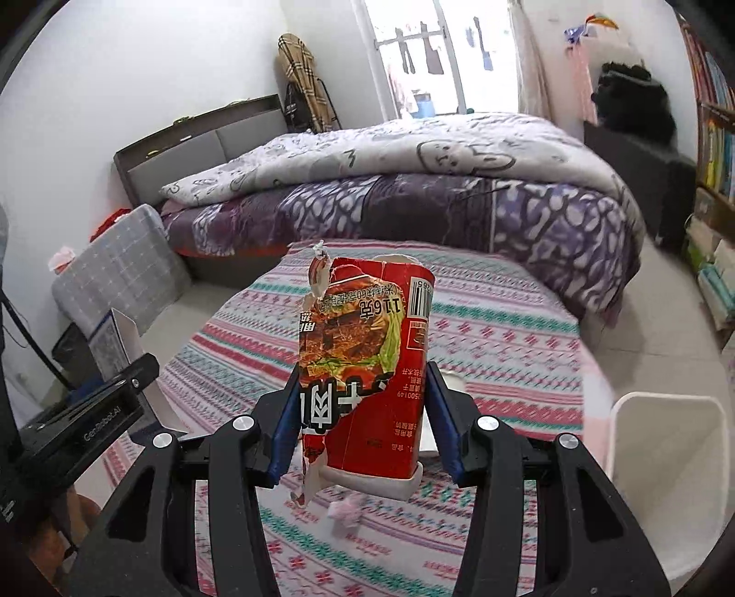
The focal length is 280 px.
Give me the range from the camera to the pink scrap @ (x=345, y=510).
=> About 18.4 centimeters
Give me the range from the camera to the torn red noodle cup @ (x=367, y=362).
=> About 9.4 centimeters
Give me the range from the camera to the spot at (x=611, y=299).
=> About 35.7 centimeters
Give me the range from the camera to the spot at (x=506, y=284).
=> About 38.2 centimeters
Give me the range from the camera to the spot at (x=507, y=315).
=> About 32.6 centimeters
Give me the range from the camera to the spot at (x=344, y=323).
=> About 9.8 centimeters
